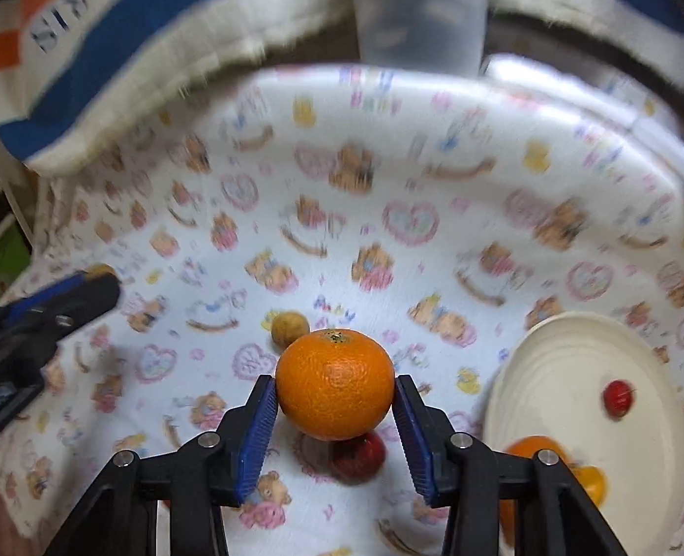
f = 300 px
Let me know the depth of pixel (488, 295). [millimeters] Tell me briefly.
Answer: Depth: 190 mm.
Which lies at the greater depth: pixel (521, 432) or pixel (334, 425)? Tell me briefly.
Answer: My answer is pixel (521, 432).
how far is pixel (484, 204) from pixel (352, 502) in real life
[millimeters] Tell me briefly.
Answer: About 173 mm apart.
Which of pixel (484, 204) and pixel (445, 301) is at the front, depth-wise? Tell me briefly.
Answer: Should be pixel (484, 204).
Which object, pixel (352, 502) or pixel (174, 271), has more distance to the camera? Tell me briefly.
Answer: I think pixel (174, 271).
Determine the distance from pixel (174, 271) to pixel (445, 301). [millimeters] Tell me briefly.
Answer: 223 mm or so.
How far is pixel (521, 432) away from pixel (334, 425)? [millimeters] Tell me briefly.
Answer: Estimated: 110 mm.
